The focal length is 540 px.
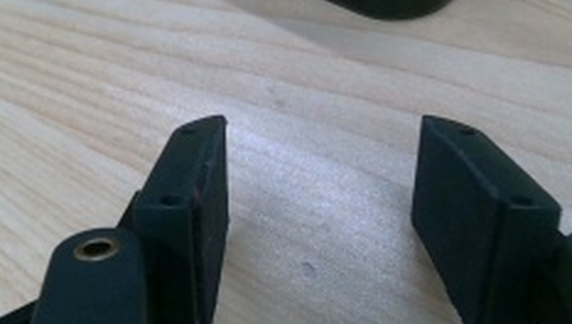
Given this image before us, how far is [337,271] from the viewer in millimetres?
108

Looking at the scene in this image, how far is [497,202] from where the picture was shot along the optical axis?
70 millimetres

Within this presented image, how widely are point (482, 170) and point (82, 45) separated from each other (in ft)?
0.366

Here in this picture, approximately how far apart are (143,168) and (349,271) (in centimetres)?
5.2

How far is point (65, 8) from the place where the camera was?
0.493 ft

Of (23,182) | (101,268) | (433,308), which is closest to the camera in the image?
(101,268)

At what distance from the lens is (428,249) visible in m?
0.108

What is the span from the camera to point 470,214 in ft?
0.253

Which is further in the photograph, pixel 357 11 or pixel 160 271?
pixel 357 11

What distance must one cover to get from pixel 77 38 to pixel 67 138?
3.3 cm

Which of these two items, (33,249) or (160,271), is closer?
(160,271)

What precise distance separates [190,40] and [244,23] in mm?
15

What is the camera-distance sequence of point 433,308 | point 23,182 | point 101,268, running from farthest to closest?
point 23,182, point 433,308, point 101,268

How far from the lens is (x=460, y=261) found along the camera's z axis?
81 millimetres

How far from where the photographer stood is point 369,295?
10.5 cm

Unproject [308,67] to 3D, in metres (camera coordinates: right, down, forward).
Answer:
(0.005, -0.024, 0.132)

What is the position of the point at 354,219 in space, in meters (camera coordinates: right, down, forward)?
(0.014, 0.012, 0.113)

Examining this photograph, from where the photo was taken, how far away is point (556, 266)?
0.069 metres

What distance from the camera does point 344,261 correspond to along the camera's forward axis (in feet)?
0.357

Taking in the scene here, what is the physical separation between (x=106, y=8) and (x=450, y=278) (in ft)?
0.379

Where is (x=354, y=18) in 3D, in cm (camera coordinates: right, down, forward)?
(1.8, -3.8, 13.8)

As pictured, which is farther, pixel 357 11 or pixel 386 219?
pixel 357 11
